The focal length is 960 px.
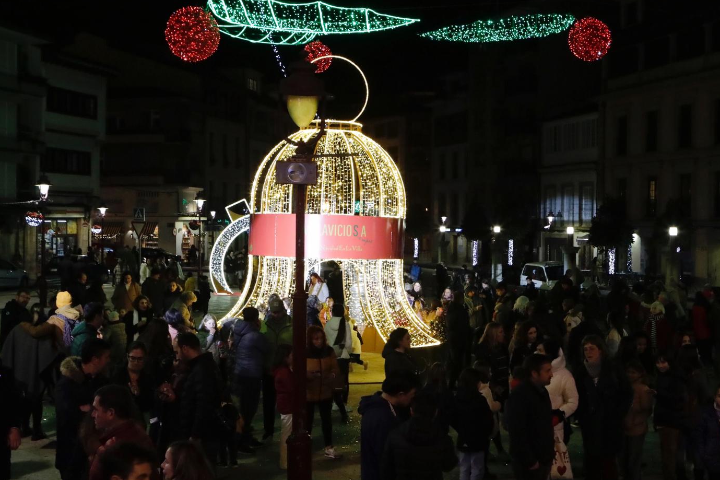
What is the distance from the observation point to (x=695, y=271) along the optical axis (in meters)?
40.2

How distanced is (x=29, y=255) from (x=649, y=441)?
40469mm

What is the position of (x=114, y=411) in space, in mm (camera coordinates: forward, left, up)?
(5589, 1395, -978)

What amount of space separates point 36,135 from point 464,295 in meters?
34.9

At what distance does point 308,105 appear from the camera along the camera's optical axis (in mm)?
8762

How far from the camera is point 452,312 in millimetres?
14058

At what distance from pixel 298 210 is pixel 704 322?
8968 mm

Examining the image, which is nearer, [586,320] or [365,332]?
[586,320]

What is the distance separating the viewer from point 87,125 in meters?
51.9

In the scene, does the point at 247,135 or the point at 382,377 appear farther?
the point at 247,135

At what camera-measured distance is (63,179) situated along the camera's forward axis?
50404mm

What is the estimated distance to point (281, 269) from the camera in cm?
1670

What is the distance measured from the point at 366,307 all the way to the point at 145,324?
12.9ft

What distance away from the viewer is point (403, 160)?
239ft

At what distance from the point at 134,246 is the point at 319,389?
4627cm

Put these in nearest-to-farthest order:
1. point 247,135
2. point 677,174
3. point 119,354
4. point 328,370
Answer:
point 328,370, point 119,354, point 677,174, point 247,135

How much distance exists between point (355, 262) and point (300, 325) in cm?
840

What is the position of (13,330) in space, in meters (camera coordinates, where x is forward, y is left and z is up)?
(10.96, 3.84, -1.00)

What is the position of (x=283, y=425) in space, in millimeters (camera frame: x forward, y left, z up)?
(9797, 770, -1870)

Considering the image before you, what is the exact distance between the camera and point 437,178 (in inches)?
2658

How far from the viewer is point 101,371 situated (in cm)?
734

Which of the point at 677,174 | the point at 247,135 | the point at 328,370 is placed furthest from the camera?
the point at 247,135

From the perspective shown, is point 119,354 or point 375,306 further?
point 375,306
